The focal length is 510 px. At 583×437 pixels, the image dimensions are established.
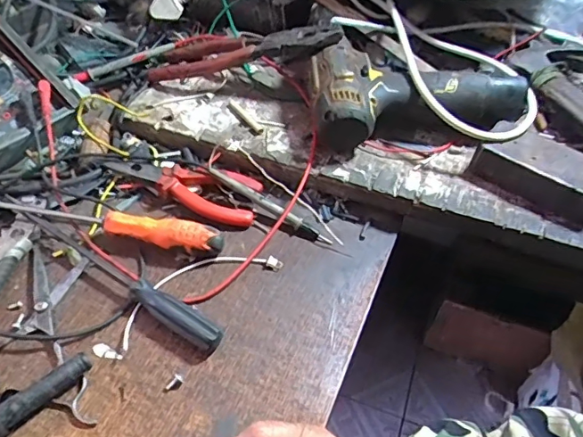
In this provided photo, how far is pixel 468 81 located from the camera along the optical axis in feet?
1.53

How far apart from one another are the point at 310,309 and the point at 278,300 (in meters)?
0.03

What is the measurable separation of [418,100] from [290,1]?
0.22 m

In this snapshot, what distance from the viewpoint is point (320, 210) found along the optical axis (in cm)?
46.2

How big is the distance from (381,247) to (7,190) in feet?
1.07

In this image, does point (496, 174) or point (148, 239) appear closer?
point (148, 239)

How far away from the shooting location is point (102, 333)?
363mm

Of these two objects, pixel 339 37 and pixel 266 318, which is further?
pixel 339 37

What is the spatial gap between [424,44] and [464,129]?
192 mm

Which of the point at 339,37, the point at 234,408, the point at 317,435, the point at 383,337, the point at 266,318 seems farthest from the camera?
the point at 383,337

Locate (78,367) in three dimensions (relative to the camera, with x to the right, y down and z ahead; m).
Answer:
(-0.138, 0.097, 0.329)

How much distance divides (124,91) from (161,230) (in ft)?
0.78

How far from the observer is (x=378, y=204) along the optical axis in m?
0.45

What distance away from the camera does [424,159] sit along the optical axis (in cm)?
46.8

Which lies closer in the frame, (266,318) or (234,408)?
(234,408)

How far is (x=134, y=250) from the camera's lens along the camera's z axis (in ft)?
1.36

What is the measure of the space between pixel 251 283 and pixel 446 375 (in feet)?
3.21

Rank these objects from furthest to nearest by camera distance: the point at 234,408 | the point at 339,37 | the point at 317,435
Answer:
1. the point at 339,37
2. the point at 234,408
3. the point at 317,435

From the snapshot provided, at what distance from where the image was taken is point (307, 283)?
0.41m

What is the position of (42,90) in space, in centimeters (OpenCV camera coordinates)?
(-22.8, -11.7, 46.4)

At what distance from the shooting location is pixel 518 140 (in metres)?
0.45

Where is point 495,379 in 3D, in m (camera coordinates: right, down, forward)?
(0.564, 0.445, 1.403)

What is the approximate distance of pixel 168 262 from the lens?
0.41 metres
